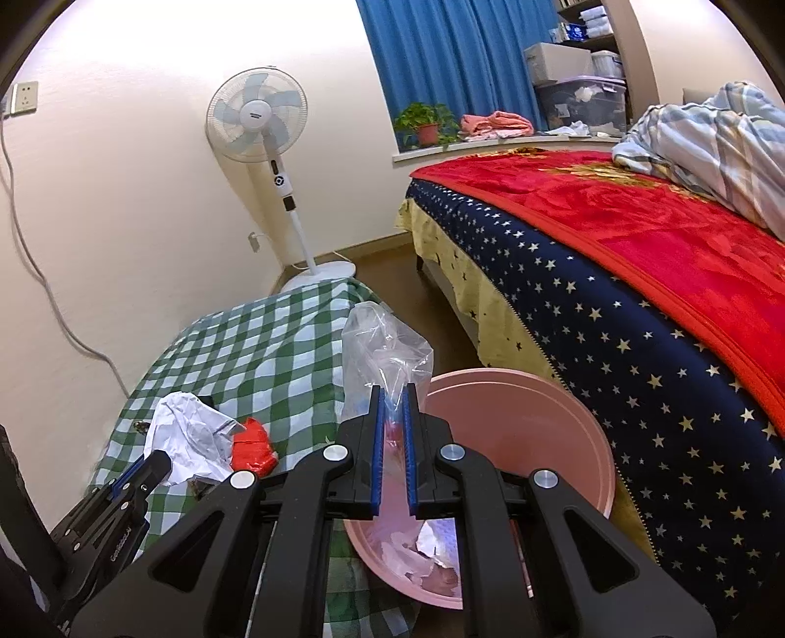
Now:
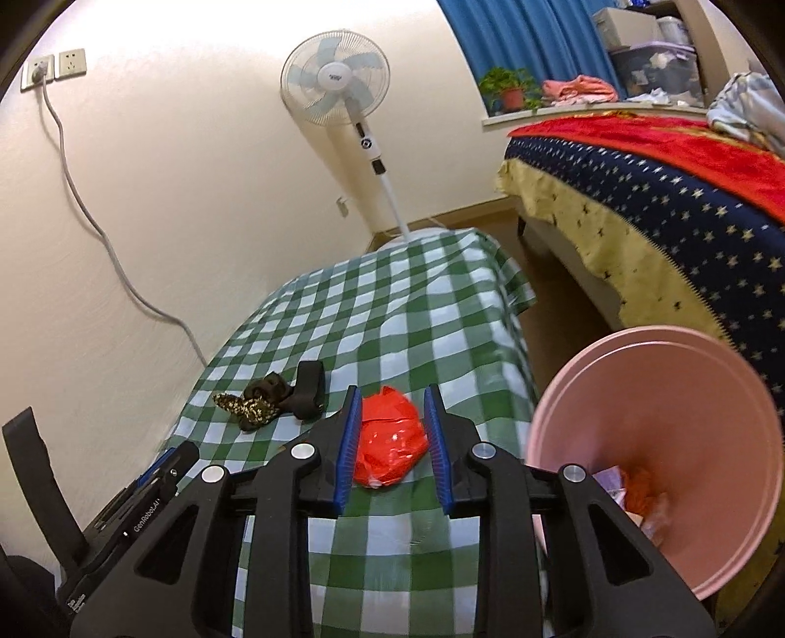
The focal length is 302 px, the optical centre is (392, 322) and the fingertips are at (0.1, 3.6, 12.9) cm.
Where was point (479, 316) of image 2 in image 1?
[328, 361]
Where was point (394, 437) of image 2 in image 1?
[250, 455]
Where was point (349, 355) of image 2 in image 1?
[232, 392]
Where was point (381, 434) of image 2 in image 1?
[243, 452]
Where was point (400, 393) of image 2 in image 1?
[259, 423]
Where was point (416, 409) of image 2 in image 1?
[269, 435]
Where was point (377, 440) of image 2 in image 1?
[240, 457]
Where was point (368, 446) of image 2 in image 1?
[234, 460]
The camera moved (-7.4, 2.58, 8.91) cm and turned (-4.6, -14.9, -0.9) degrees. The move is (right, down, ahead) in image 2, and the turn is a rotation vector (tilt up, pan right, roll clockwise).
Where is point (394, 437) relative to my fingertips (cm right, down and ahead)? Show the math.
Match in image 1: (250, 455)
Lens distortion: too large to triangulate
Depth ≈ 20.9 cm
Right of the camera ≈ 0.2 cm
Down from the camera ≈ 8.4 cm
Offset = (right, down, depth) - fingertips = (0.2, 8.4, 20.9) - (0.1, 3.6, 12.9) = (0.1, 4.8, 8.0) cm
Between the fingers? no
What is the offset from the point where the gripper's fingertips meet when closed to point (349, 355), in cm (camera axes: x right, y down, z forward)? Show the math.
Match in image 1: (232, 392)
Lens distortion: too large to triangulate
Depth ≈ 34.8 cm
Right of the camera = (x - centre x) × depth / focal length = (349 - 392) × 34.8 / 302 = -5.0 cm
Down from the camera = (y - centre y) × depth / focal length = (355 - 322) × 34.8 / 302 = 3.8 cm
Offset = (right, down, depth) - fingertips = (-5.0, 3.8, 34.8) - (0.1, 3.6, 12.9) = (-5.1, 0.2, 21.9) cm
Between the fingers? no
